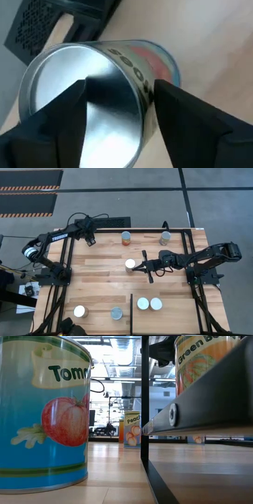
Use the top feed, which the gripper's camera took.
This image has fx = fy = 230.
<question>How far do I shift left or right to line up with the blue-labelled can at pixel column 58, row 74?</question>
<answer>Just about 1.1 in left.</answer>
